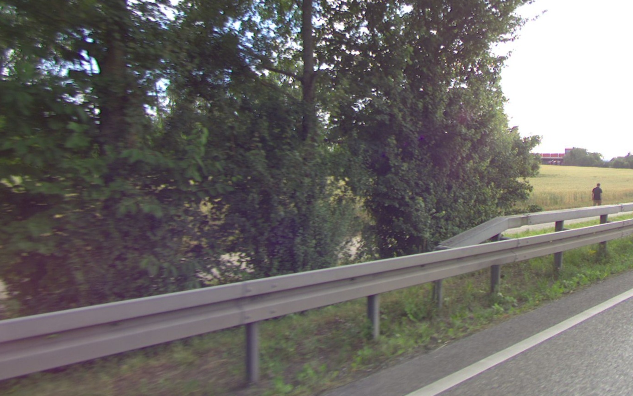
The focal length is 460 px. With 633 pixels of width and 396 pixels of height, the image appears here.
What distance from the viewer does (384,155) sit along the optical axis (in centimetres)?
780

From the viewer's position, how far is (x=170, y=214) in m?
5.26

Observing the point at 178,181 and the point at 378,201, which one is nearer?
the point at 178,181

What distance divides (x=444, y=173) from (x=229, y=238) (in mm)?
4311

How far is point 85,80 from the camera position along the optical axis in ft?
15.1

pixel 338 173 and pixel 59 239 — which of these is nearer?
pixel 59 239

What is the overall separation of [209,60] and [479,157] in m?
5.36

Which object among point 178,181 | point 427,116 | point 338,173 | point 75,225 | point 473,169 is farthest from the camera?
point 473,169

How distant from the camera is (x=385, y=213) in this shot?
30.0ft

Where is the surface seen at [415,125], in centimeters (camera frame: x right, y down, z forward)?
(168, -118, 768)

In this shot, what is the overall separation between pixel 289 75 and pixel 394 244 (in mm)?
3795

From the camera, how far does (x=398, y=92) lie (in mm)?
7210

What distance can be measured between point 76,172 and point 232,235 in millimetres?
2510

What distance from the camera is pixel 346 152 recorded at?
7.75 m

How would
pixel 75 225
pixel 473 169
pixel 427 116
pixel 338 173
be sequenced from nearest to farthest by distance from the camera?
1. pixel 75 225
2. pixel 338 173
3. pixel 427 116
4. pixel 473 169

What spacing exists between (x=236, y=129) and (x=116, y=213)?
182 cm

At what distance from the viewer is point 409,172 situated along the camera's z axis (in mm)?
7676

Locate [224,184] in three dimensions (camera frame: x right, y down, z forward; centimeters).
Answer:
(-120, -17, 605)

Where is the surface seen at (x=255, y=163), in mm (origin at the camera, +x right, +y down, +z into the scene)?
(-762, -431, 5845)

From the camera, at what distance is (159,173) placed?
554cm

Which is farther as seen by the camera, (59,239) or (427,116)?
(427,116)

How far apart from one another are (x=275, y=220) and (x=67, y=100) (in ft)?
8.73

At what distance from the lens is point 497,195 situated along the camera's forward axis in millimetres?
9735
